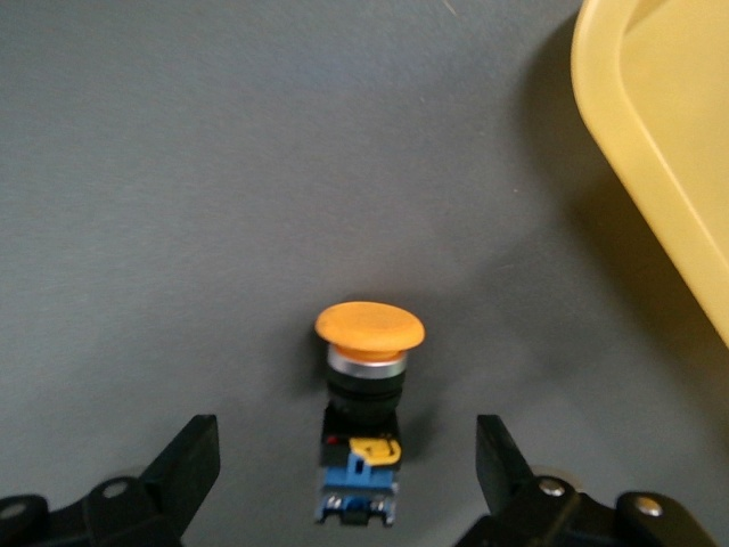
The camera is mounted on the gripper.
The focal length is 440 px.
Which way across the photo must the yellow tray near (649, 57) be dragged so that it reaches the orange-yellow-capped button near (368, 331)? Answer right or left.
Left
Say whether the yellow tray near (649, 57) appears up or down from the orange-yellow-capped button in the image.
Up
